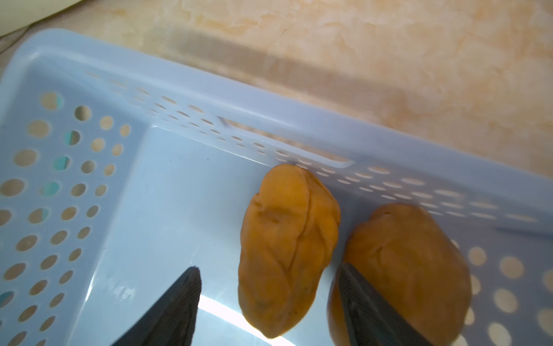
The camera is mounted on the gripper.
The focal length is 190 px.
Since the pale blue perforated basket seen at 135,166 won't move, the wrinkled orange potato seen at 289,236 must go to the left in the image to meet it.
The pale blue perforated basket seen at 135,166 is the target; the vertical direction the wrinkled orange potato needs to travel in the image is up.
